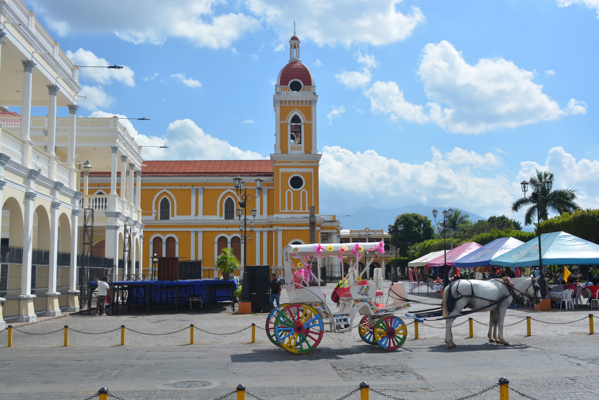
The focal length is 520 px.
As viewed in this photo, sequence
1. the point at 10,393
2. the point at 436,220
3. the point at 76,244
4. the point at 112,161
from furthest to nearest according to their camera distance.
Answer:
the point at 436,220
the point at 112,161
the point at 76,244
the point at 10,393

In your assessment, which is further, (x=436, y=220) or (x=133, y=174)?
(x=436, y=220)

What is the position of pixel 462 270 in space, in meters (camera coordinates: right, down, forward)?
(12.08, 5.22, 38.78)

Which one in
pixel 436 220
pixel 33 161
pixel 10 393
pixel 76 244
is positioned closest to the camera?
pixel 10 393

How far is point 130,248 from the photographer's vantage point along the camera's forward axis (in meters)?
31.1

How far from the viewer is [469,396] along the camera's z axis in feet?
20.1

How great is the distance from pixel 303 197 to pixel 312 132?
597cm

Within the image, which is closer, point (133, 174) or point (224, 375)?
point (224, 375)

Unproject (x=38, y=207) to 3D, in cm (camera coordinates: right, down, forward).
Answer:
(-964, 27, 1927)

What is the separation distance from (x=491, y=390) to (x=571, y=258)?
49.4ft

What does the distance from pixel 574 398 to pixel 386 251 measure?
70.6m

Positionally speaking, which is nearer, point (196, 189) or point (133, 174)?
point (133, 174)

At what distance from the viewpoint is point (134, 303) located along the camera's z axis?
2409 centimetres

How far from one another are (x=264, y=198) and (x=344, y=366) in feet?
133

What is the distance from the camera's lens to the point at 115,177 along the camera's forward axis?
28438mm

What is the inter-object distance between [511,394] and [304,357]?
4.30 m

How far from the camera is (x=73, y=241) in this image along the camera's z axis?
2245 cm

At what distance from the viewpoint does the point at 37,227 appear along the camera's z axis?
848 inches

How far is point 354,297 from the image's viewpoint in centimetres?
1130

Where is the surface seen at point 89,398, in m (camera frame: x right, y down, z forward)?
(-2.38, 2.26, 5.93)

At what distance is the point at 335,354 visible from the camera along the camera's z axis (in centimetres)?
1094

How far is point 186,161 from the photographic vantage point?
54.3 meters

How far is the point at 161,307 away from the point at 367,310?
15102mm
